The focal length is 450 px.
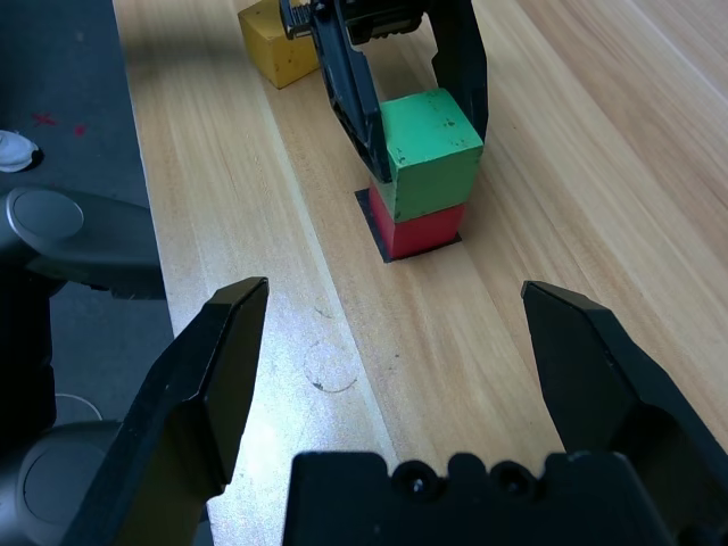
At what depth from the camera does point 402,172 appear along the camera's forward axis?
0.194 m

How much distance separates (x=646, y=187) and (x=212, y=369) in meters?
0.295

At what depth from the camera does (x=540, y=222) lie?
0.270 meters

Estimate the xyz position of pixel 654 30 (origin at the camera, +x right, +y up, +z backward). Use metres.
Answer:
(0.233, 0.191, -0.347)

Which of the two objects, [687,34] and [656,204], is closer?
[656,204]

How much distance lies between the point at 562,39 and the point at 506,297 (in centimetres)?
23.3

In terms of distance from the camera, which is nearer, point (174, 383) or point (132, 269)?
point (174, 383)

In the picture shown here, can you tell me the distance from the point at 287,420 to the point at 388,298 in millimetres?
83

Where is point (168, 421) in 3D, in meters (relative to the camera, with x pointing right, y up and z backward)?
(-0.032, -0.025, -0.076)

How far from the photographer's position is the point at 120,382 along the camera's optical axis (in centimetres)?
96.4

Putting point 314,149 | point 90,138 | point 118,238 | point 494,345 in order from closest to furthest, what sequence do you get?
point 494,345, point 314,149, point 118,238, point 90,138

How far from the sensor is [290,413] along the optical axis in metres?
0.222

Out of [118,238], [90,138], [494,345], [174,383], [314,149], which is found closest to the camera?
[174,383]

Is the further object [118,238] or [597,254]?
[118,238]

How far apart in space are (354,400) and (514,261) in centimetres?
12.2

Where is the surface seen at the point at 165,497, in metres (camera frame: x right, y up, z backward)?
(-0.032, -0.037, -0.073)

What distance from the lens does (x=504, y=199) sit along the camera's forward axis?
0.279 metres

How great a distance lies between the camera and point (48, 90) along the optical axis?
1.320 meters

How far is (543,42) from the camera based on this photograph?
0.345m

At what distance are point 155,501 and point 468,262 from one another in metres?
0.217

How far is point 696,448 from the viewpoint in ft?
0.231

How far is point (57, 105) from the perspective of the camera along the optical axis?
129.2 cm
